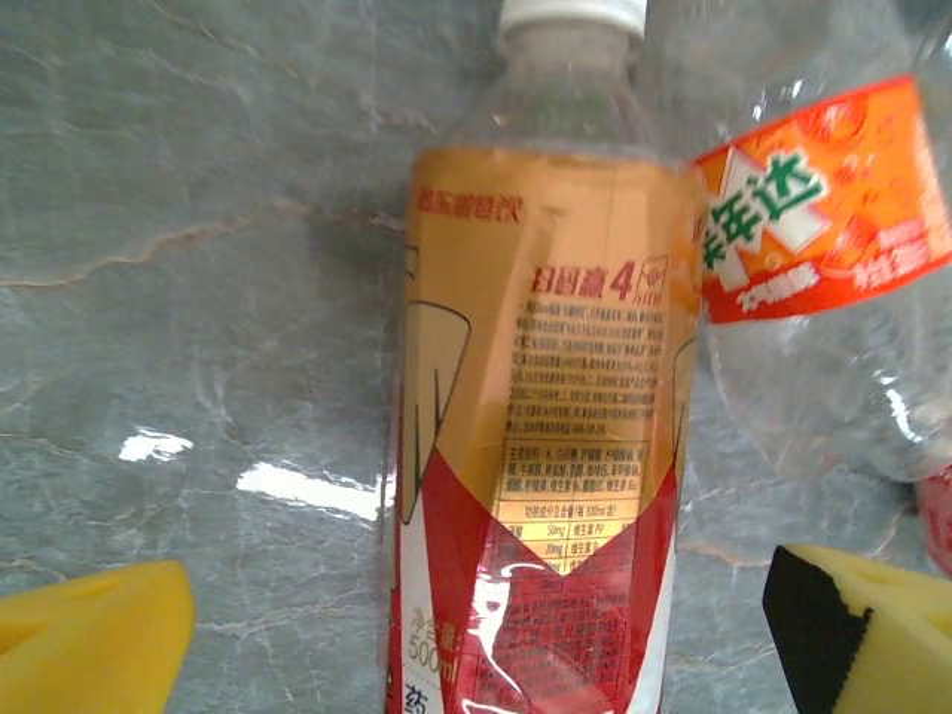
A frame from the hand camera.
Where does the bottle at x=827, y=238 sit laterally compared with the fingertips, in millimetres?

72 mm right

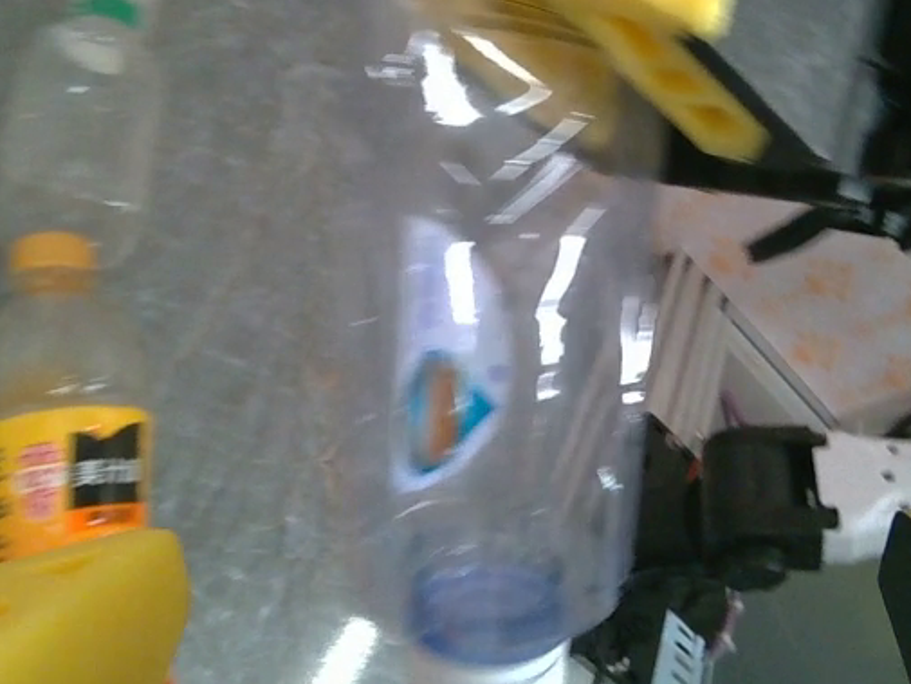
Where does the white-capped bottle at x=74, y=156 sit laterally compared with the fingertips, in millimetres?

194 mm left

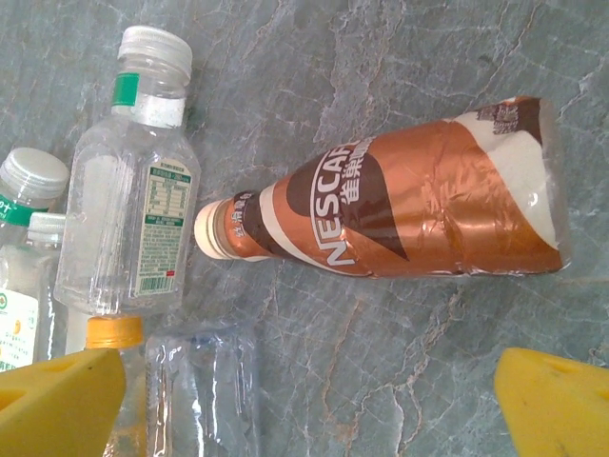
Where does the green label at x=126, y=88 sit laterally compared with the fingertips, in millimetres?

102 mm left

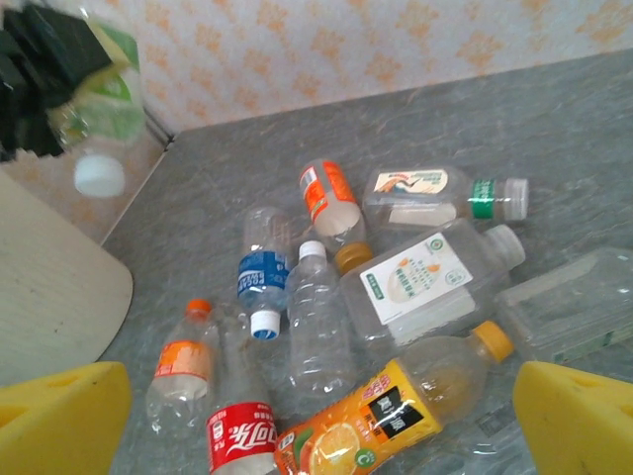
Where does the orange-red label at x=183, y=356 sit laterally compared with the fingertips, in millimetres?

148 mm left

